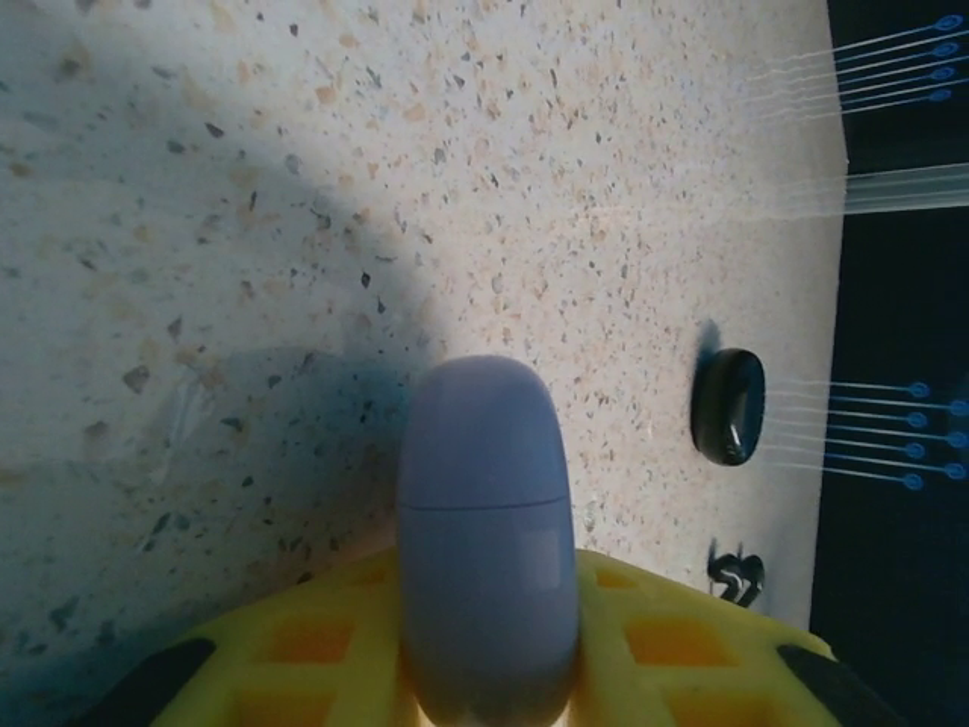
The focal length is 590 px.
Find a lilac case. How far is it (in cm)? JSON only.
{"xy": [485, 562], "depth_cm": 5.8}
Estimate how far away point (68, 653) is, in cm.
6.1
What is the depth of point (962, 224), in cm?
71.3
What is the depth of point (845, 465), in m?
0.733
